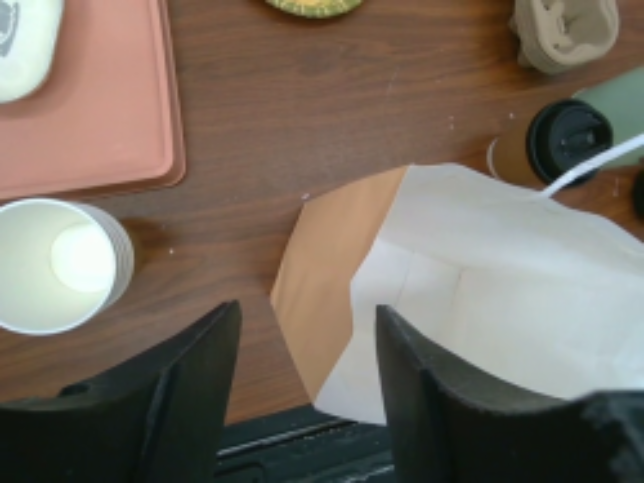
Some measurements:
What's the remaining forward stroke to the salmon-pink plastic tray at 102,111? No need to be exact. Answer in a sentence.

I'd say 26 cm.

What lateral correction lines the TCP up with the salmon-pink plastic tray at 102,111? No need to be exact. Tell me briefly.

Maybe 20 cm left.

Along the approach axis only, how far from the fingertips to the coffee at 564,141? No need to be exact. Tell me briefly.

About 24 cm along the axis.

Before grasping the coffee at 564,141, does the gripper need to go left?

No

